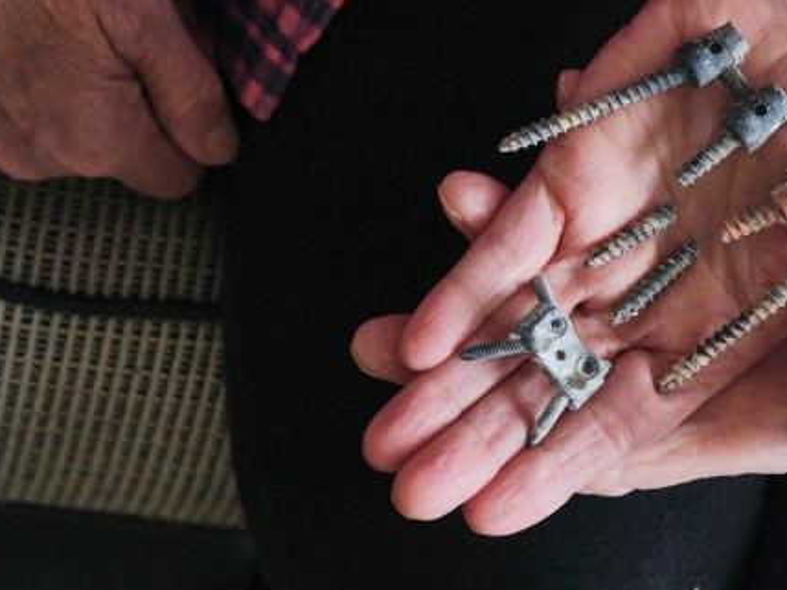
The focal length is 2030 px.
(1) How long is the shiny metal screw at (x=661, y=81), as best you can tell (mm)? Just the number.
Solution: 67
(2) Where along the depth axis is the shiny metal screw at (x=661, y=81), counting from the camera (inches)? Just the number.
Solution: 20.0
